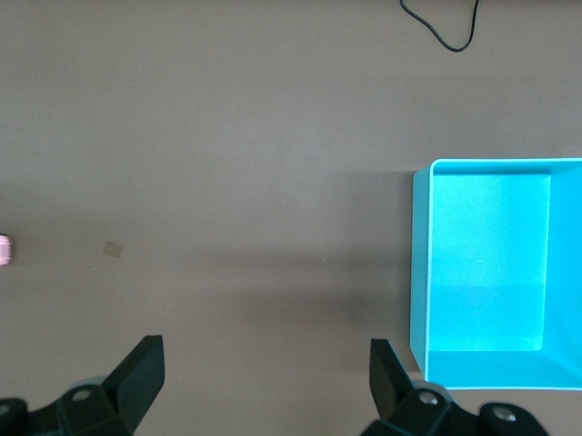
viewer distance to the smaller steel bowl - not in frame
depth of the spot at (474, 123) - 56.4 centimetres
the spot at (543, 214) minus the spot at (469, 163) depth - 7.7 centimetres
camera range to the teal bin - 50.7 centimetres
